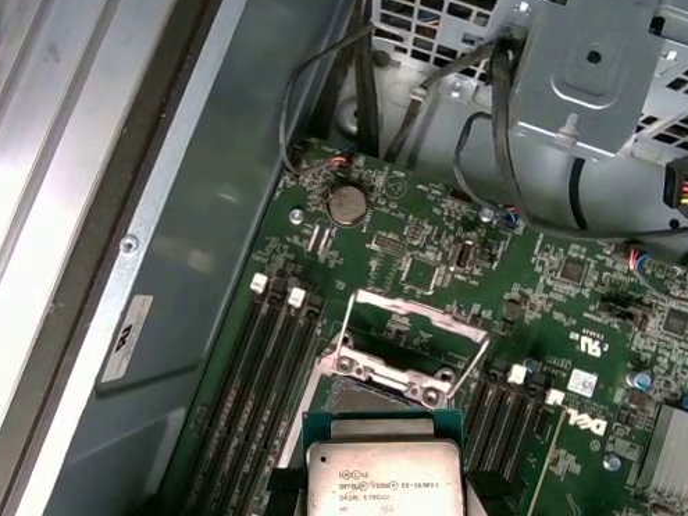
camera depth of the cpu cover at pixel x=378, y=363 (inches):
10.9
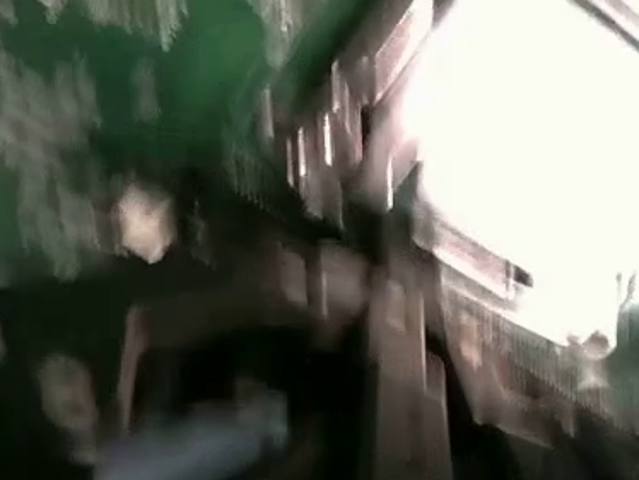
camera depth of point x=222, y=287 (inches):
4.1
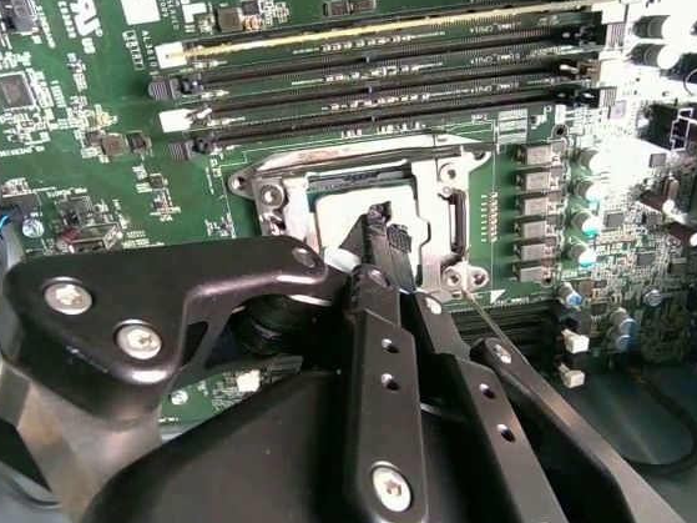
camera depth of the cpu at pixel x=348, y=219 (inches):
7.7
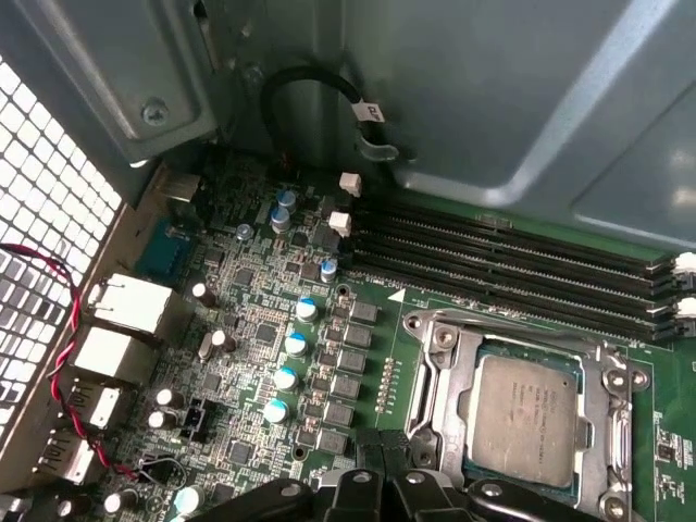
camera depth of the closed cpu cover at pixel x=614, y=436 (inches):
6.4
